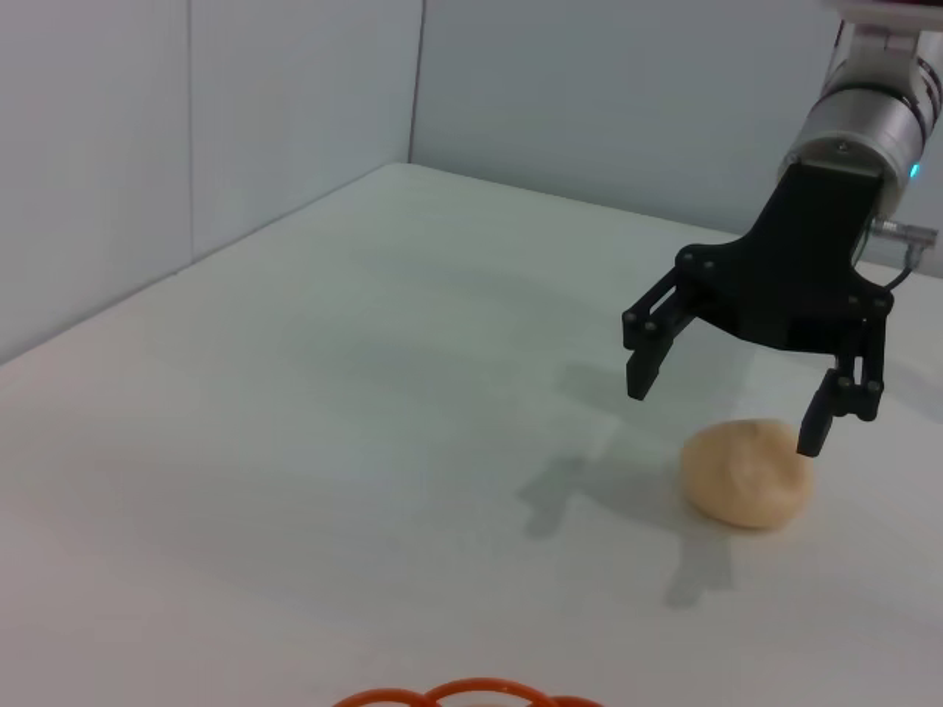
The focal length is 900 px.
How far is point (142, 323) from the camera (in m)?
0.565
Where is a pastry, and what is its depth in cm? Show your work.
Position in the image: (747, 472)
Edges: (746, 420), (746, 529)
Apparent span = 529 - 420 = 109 px
True span ≈ 5.6 cm
Depth = focal length · true span / apparent span = 900 · 5.6 / 109 = 46.2 cm
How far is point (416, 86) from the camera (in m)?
0.951
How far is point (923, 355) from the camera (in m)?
0.694
